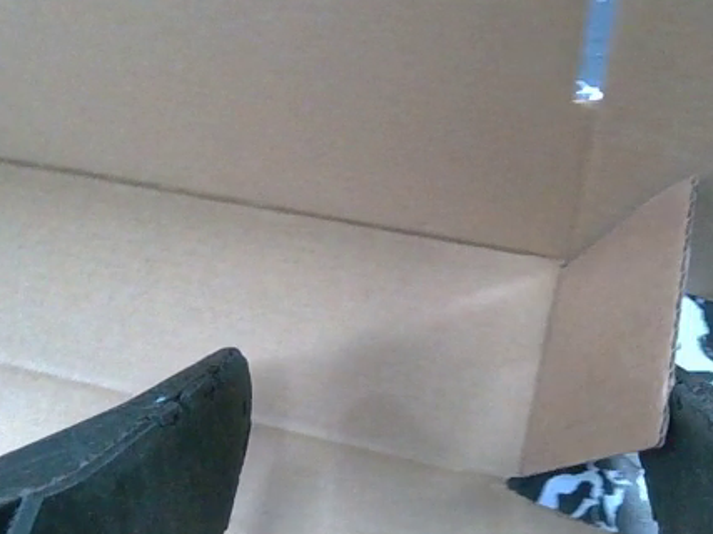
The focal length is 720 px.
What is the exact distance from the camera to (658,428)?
118mm

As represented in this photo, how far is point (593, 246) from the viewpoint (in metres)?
0.170

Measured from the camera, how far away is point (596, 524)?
15.4 centimetres

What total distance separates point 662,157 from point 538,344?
0.059 m

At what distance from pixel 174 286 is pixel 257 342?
30 mm

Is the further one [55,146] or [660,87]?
[55,146]

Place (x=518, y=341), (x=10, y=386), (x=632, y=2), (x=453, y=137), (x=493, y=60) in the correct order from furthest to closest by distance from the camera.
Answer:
(x=10, y=386) > (x=518, y=341) > (x=453, y=137) > (x=493, y=60) > (x=632, y=2)

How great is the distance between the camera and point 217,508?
0.134 metres

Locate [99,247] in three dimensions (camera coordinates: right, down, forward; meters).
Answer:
(-0.071, -0.005, 0.214)

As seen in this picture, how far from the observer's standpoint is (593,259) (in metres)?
0.167

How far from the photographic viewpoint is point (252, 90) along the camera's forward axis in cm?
16.6

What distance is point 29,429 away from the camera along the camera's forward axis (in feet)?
0.628

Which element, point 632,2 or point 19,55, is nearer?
point 632,2

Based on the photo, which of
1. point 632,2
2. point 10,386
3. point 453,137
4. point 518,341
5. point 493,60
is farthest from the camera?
point 10,386

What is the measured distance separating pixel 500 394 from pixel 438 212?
48 mm

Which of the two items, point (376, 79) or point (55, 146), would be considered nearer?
point (376, 79)

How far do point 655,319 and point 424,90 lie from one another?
0.064 meters

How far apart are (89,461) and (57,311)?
0.401ft

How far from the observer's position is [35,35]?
174 millimetres

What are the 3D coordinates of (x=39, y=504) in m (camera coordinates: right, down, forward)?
(-0.033, 0.025, 0.080)

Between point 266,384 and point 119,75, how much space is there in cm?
8.1

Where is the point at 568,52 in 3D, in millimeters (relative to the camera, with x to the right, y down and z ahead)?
(38, -38, 125)

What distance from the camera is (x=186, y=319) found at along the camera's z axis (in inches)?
7.79
